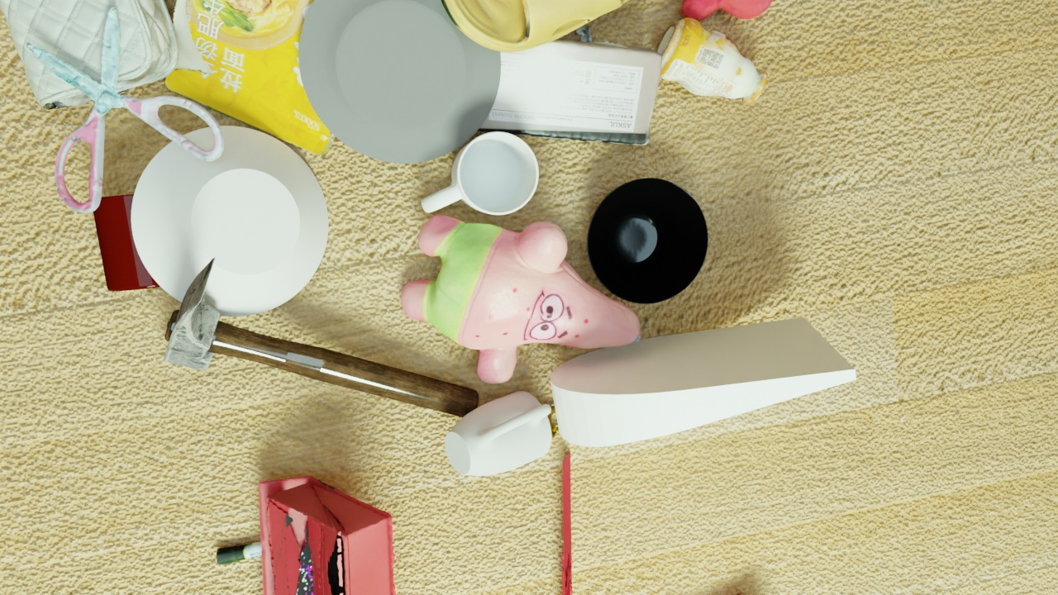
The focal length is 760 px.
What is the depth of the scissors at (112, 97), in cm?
62.8
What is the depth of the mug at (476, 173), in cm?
71.9
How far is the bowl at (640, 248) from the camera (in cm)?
77.2
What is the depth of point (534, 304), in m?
0.688
